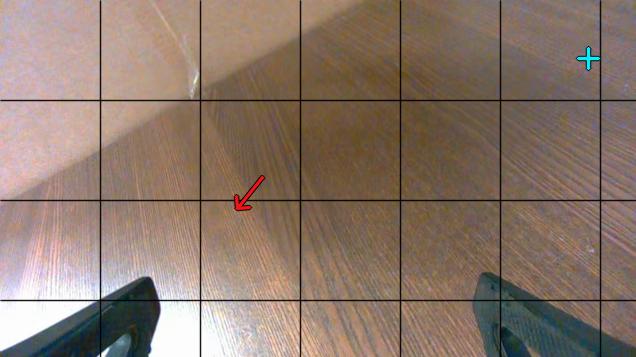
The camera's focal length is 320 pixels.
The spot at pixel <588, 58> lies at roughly 281 mm from the camera.
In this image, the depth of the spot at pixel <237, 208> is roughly 283 mm.
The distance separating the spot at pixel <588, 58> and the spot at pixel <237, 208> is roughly 335 mm.
